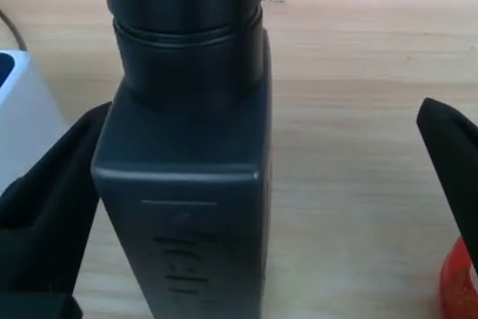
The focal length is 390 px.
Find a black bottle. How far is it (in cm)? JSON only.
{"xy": [182, 153], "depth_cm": 7.0}
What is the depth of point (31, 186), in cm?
8.3
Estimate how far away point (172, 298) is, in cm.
10.1
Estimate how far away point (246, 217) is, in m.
0.075
